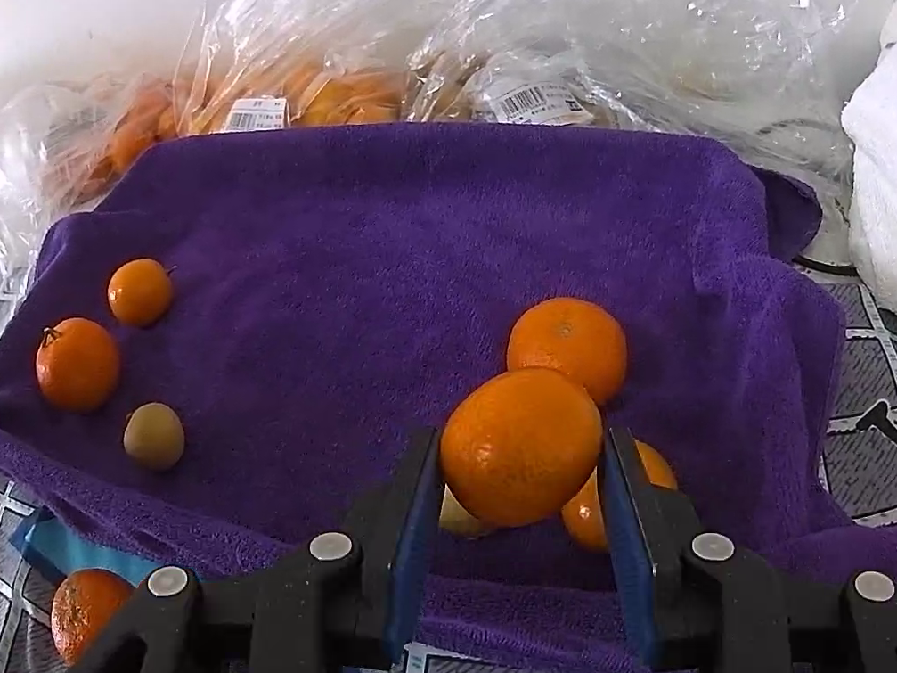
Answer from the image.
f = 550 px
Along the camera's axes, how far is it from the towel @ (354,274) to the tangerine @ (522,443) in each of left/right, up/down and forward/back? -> 7.3 centimetres to the right, 4.0 centimetres down and 13.0 centimetres back
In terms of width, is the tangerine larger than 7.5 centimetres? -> No
